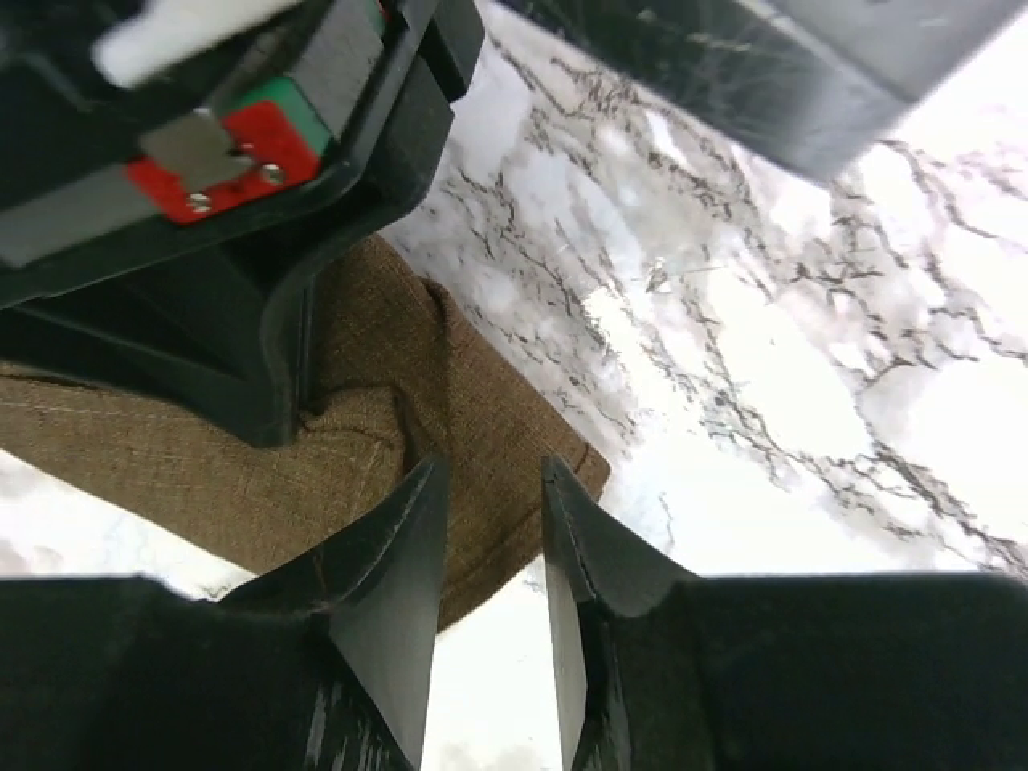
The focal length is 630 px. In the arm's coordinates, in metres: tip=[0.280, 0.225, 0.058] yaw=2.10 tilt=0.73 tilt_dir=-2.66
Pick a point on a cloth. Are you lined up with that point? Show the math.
Cloth: pixel (412, 386)
Where the gripper would land if lowered straight down: (492, 448)
Offset right in the picture ~ -0.021 m
Offset up in the picture ~ 0.017 m
Picture right, in the arm's axes = (cos(yaw), sin(yaw)) = (cos(2.10), sin(2.10)) = (-0.505, 0.863)
Picture up, in the arm's axes = (-sin(yaw), cos(yaw)) = (-0.863, -0.505)
Move = offset right * picture right + offset up * picture up = -0.021 * (-0.505, 0.863) + 0.017 * (-0.863, -0.505) = (-0.004, -0.027) m
Target = tip + move = (0.280, 0.225) + (-0.004, -0.027) = (0.276, 0.198) m
Length of the move = sqrt((-0.004)**2 + (-0.027)**2) = 0.027 m
Lined up (within 0.02 m)? 0.027 >= 0.02, so no
